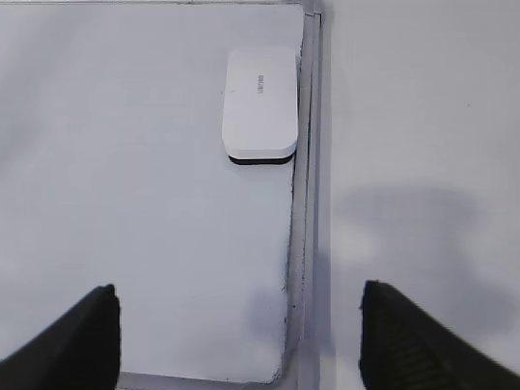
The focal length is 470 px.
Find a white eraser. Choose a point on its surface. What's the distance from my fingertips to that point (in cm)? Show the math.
Where the fingertips would meet: pixel (238, 313), depth ≈ 12.1 cm
White eraser: pixel (260, 101), depth ≈ 40.6 cm
Forward = object depth − fingertip depth = 40.6 − 12.1 = 28.5 cm
Right of the fingertips ≈ 1.7 cm
Down from the fingertips ≈ -12.2 cm
Straight-line distance = √(forward² + right² + down²) = √(28.5² + 1.7² + (-12.2)²) = 31.0 cm
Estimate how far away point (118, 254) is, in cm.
35.8
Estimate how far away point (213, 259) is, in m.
0.348
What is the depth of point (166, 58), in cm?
49.3
